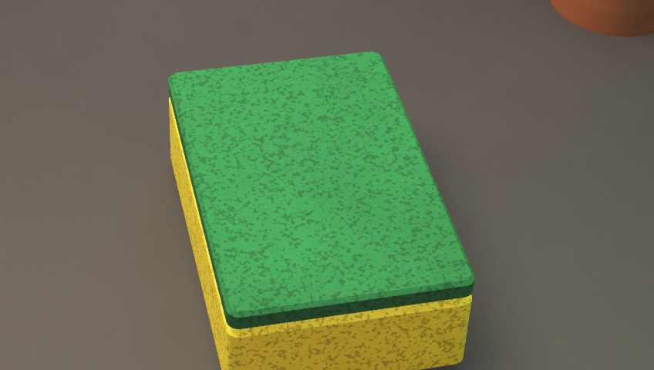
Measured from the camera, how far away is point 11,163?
0.453m

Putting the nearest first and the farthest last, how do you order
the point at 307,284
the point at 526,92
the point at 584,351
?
1. the point at 307,284
2. the point at 584,351
3. the point at 526,92

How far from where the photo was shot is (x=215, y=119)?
1.385 feet

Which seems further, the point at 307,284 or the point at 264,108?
the point at 264,108

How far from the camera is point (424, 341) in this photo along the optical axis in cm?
39.1

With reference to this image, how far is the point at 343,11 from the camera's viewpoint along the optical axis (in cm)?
51.5

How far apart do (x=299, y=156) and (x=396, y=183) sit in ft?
0.089

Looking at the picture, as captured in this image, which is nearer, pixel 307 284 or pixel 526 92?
pixel 307 284

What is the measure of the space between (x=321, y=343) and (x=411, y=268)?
0.029 m

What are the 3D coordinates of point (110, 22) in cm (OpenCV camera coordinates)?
(-7.0, -5.2, 50.5)

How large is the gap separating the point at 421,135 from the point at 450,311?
0.316 ft

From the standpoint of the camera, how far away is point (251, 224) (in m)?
0.392

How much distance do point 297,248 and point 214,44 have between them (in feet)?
0.430

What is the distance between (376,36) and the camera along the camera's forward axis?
506mm

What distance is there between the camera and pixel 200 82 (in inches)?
17.07

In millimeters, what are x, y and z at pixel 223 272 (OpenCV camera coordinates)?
(-25, 21, 379)

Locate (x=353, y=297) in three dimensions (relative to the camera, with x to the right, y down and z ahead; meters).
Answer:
(0.006, 0.027, 0.375)

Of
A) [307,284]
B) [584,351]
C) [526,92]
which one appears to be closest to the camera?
[307,284]

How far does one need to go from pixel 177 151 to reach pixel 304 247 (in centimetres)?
6.4

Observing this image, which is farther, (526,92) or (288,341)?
(526,92)

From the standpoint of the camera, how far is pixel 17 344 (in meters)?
0.401

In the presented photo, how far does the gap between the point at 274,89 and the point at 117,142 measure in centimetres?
5.7

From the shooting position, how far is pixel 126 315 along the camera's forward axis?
410 millimetres
